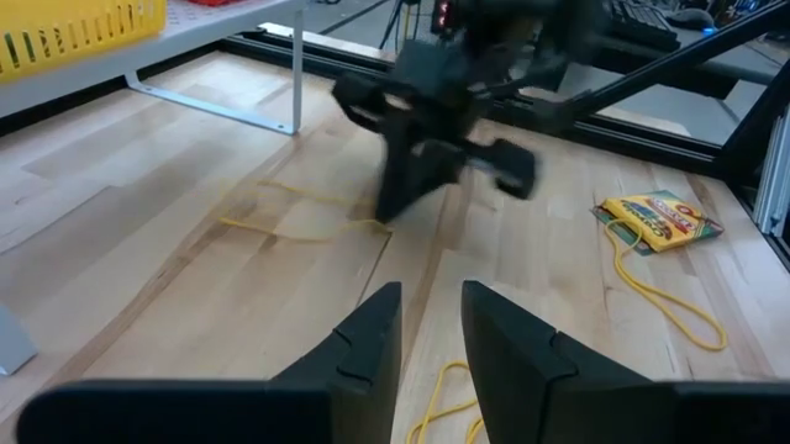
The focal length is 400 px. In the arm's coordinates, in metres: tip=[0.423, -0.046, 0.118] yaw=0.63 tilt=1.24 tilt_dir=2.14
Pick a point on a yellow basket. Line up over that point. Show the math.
Yellow basket: at (56, 31)
Where the gripper would land: below the image
Gap right in the image ≈ -0.163 m
Gap up in the image ≈ 0.113 m
Image right, in the arm's axes = (cos(yaw), sin(yaw)) = (cos(0.63), sin(0.63)) = (0.808, 0.589)
Image up, in the arm's axes = (-sin(yaw), cos(yaw)) = (-0.589, 0.808)
Move = gap right × image right + gap up × image up = -0.163 × (0.808, 0.589) + 0.113 × (-0.589, 0.808) = (-0.198, -0.005) m
Target = tip + move = (0.423, -0.046) + (-0.198, -0.005) = (0.225, -0.051) m
Length of the move = √((-0.198)² + (-0.005)²) = 0.198 m
Lined up to begin with (within 0.02 m)? 0.198 ≥ 0.02, so no
